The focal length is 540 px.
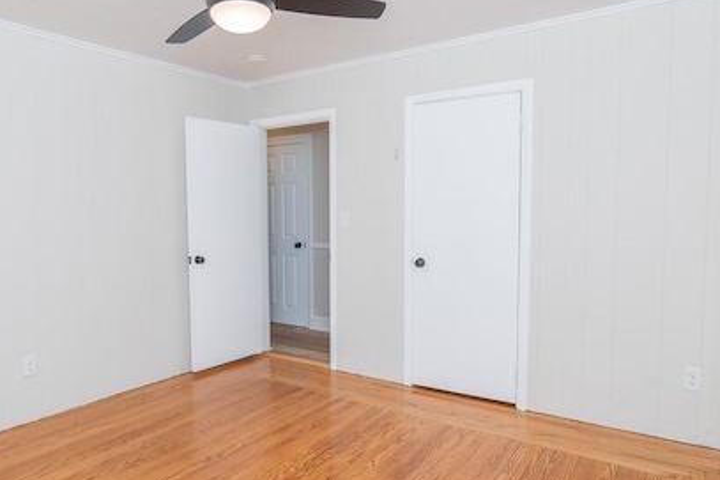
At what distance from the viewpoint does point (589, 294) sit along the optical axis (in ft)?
11.1

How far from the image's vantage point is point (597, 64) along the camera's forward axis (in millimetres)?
3301

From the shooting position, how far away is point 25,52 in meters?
3.09

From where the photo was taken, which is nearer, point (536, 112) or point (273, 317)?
point (536, 112)

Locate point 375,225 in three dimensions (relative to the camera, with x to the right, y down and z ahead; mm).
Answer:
(102, -106, 4126)

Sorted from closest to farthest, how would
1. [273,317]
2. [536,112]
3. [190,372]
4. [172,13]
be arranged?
[172,13], [536,112], [190,372], [273,317]

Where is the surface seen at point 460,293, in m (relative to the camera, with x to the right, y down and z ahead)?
(0.67, 0.36, 3.82)

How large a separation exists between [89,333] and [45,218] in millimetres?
831

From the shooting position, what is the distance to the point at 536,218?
3523 mm

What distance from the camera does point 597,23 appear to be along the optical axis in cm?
329

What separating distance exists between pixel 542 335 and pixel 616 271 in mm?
577

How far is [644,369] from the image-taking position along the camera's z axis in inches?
128

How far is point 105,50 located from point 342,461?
119 inches

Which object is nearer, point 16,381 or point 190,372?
point 16,381

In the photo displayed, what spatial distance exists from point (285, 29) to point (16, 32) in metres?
1.61

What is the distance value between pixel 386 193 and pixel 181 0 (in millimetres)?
1945

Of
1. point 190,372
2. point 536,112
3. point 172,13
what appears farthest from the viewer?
point 190,372

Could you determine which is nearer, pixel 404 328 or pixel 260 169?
pixel 404 328

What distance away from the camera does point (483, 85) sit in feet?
12.0

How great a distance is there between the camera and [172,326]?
408cm

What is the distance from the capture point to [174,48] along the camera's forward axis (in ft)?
11.9

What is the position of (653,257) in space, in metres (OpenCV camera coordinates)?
(1.59, 0.10, 3.21)

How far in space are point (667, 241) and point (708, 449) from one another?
110 centimetres
